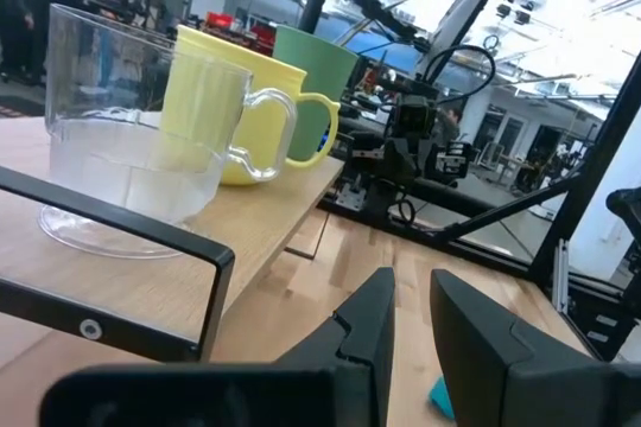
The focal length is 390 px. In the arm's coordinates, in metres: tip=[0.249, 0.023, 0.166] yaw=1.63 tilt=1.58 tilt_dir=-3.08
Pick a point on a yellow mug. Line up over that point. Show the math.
Yellow mug: pixel (262, 120)
Going straight down, the gripper lands at: (360, 403)
Gap right in the image ≈ -0.095 m
Gap up in the image ≈ 0.175 m
Image right, in the arm's axes = (cos(yaw), sin(yaw)) = (cos(1.63), sin(1.63)) = (-0.059, 0.998)
Image up, in the arm's axes = (-sin(yaw), cos(yaw)) = (-0.998, -0.059)
Move = gap right · image right + gap up · image up = -0.095 · (-0.059, 0.998) + 0.175 · (-0.998, -0.059) = (-0.169, -0.105) m
Goal = tip + move = (0.249, 0.023) + (-0.169, -0.105) = (0.080, -0.082) m
Length of the move = √((-0.169)² + (-0.105)²) = 0.199 m
Lined up already (within 0.02 m)? 0.199 ≥ 0.02, so no
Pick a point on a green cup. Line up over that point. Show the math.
Green cup: pixel (305, 51)
Going straight down, the gripper lands at: (360, 403)
Gap right in the image ≈ -0.111 m
Gap up in the image ≈ 0.338 m
Image right, in the arm's axes = (cos(yaw), sin(yaw)) = (cos(1.63), sin(1.63)) = (-0.059, 0.998)
Image up, in the arm's axes = (-sin(yaw), cos(yaw)) = (-0.998, -0.059)
Move = gap right · image right + gap up · image up = -0.111 · (-0.059, 0.998) + 0.338 · (-0.998, -0.059) = (-0.331, -0.131) m
Goal = tip + move = (0.249, 0.023) + (-0.331, -0.131) = (-0.082, -0.108) m
Length of the move = √((-0.331)² + (-0.131)²) = 0.356 m
Lined up already (within 0.02 m)? 0.356 ≥ 0.02, so no
